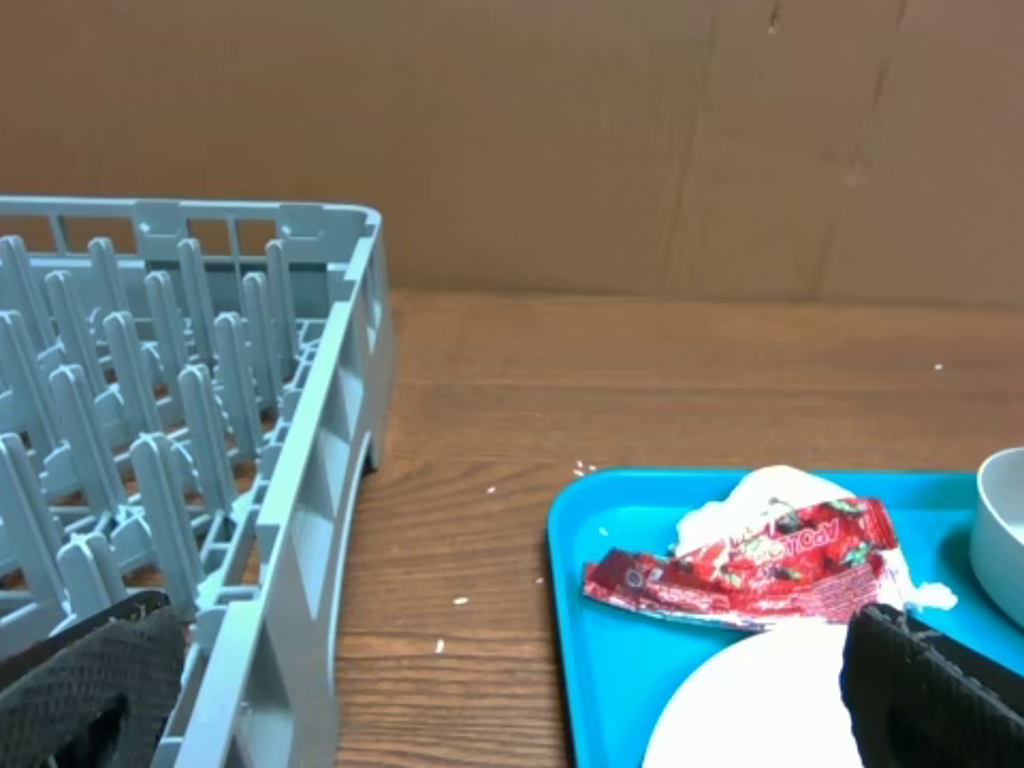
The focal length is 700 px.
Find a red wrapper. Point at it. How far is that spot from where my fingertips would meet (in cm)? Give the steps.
Where the fingertips would meet: pixel (509, 631), depth ≈ 9.5 cm
Red wrapper: pixel (801, 568), depth ≈ 29.8 cm
Forward = object depth - fingertip depth = 29.8 - 9.5 = 20.3 cm
Right of the fingertips ≈ 12.4 cm
Down from the fingertips ≈ 4.5 cm
Straight-line distance = sqrt(forward^2 + right^2 + down^2) = sqrt(20.3^2 + 12.4^2 + 4.5^2) = 24.2 cm
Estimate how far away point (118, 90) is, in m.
0.536
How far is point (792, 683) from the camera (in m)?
0.257
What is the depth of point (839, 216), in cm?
59.7
